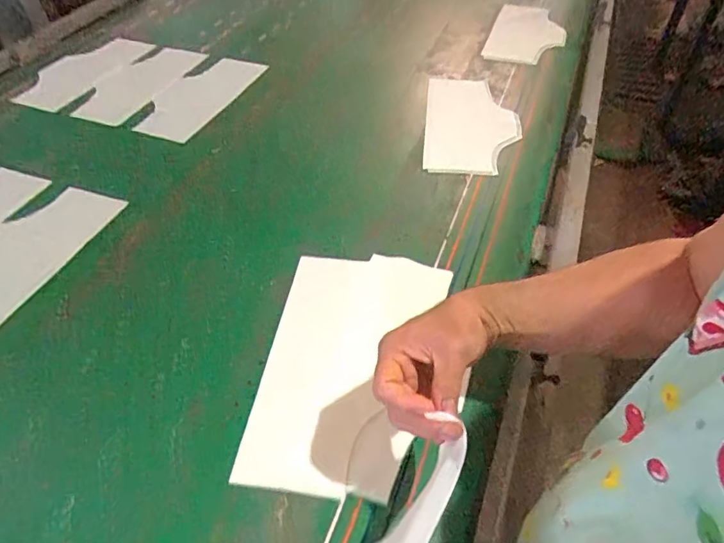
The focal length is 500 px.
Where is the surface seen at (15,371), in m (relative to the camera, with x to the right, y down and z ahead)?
(-0.409, 0.118, 0.593)

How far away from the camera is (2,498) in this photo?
1.674ft

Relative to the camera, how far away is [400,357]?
42.9 cm

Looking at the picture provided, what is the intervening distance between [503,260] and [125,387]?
525 mm

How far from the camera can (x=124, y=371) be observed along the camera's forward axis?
23.15 inches

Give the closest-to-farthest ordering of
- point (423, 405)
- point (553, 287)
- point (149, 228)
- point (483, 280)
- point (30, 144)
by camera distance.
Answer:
1. point (423, 405)
2. point (553, 287)
3. point (483, 280)
4. point (149, 228)
5. point (30, 144)

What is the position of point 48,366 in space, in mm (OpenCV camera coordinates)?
(-370, 112, 594)

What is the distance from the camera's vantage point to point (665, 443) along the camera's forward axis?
0.953ft

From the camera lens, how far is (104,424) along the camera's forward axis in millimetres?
553

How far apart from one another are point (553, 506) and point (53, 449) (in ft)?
1.65

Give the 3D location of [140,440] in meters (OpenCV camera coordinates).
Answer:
(-0.245, 0.188, 0.558)

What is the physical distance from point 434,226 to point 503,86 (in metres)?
0.51

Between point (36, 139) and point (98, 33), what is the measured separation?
0.43 metres

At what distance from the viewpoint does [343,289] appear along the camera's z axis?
26.78 inches

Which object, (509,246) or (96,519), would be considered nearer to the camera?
(96,519)

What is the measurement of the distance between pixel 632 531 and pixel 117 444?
49.5 centimetres

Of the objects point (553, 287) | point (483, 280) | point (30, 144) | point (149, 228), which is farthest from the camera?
point (30, 144)

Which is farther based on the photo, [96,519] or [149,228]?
[149,228]

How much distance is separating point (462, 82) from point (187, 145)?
599mm

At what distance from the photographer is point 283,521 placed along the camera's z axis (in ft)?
1.63

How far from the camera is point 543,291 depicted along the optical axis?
48.1 centimetres

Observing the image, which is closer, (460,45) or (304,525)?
(304,525)

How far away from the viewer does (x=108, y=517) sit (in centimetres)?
50.0
